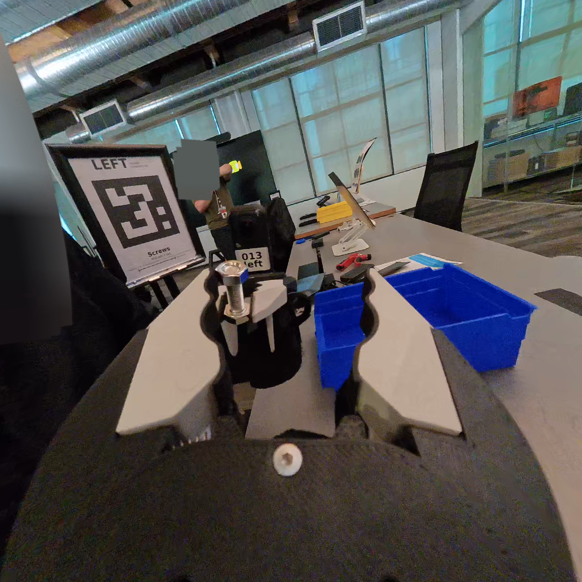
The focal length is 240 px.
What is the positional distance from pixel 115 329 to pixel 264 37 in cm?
511.6

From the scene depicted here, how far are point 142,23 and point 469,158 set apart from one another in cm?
322.1

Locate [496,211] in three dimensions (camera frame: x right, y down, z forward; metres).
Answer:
(2.831, -1.091, 3.361)

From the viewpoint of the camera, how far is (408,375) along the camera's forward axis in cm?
7.2

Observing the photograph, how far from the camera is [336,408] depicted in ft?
1.219

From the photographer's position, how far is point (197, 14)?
2351mm

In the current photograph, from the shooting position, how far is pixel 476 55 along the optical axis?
3.694 metres

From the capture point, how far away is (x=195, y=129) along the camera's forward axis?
15.043 feet

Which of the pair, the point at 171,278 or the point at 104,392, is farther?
the point at 171,278

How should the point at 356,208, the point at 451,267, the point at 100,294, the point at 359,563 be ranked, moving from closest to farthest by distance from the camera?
the point at 359,563 → the point at 100,294 → the point at 451,267 → the point at 356,208

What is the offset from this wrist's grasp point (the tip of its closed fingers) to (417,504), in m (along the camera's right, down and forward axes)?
(0.022, 0.053, -0.109)

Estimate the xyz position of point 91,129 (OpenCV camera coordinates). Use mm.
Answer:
(-3165, -2567, 3883)

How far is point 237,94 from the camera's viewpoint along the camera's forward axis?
13.491 ft

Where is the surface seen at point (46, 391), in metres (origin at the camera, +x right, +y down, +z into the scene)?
(-0.233, 0.096, 0.233)

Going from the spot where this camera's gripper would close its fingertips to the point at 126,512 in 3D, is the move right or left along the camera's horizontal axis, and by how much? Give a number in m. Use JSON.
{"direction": "left", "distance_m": 0.029}

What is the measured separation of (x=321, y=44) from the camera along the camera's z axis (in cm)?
336.4

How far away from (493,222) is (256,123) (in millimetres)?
4112

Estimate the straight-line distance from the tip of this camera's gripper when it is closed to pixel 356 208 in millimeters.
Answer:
1081

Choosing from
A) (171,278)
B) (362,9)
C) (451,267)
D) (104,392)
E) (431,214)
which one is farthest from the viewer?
(362,9)

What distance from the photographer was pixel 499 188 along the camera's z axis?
4.527 meters

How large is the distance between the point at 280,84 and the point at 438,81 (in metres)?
2.685

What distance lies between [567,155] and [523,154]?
1.978ft

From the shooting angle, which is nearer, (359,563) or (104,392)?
(359,563)

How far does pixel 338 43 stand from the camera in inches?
132.37

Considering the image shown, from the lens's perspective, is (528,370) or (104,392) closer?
(104,392)

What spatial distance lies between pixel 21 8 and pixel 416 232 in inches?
133.08

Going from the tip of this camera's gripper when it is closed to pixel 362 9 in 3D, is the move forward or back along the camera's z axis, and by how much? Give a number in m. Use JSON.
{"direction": "forward", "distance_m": 3.029}
